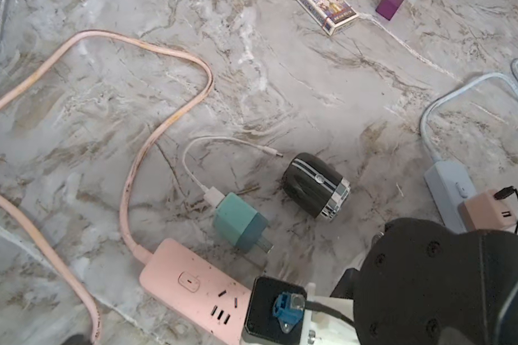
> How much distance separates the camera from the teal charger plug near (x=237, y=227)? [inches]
13.3 in
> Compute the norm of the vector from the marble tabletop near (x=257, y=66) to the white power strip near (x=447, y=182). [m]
0.268 m
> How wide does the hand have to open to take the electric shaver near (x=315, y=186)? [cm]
6.8 cm
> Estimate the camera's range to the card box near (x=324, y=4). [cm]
56.1 cm
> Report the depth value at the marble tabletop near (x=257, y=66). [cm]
49.1 cm
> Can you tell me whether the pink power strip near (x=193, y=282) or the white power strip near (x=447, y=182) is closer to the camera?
the pink power strip
